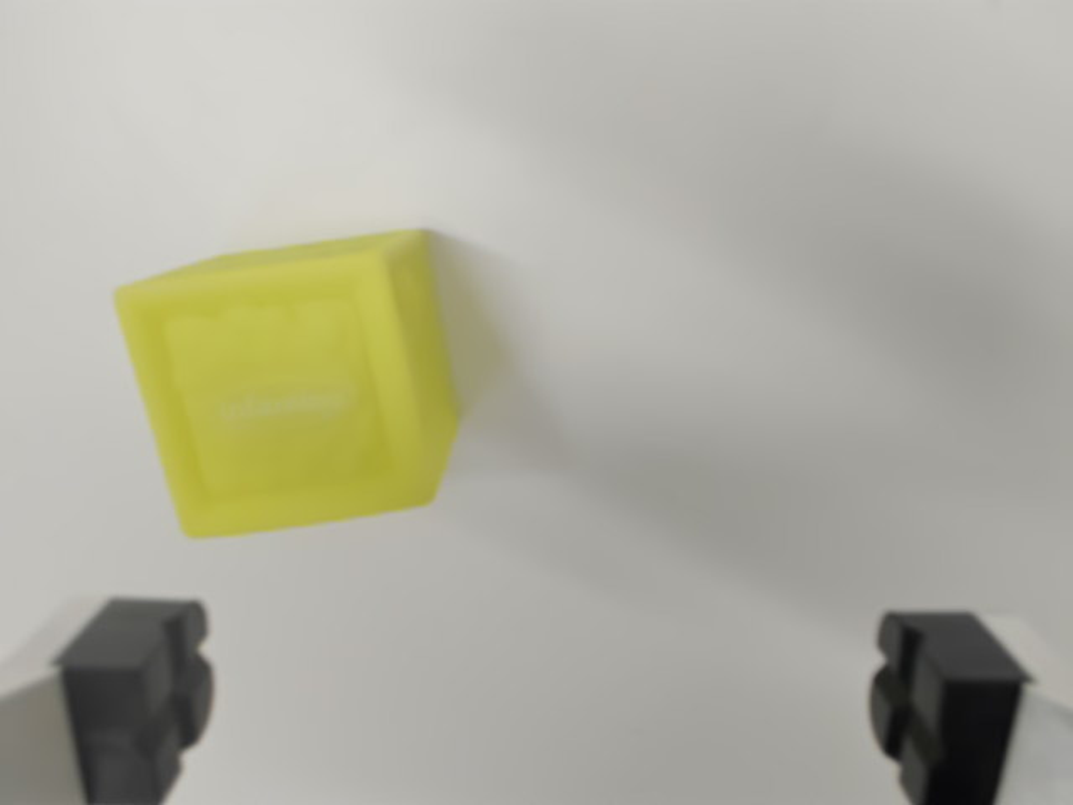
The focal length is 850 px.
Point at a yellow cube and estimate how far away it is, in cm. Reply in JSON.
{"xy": [292, 368], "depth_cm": 17.4}
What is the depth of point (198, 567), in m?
0.24
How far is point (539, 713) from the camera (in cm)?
25.5
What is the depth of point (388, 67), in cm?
20.6
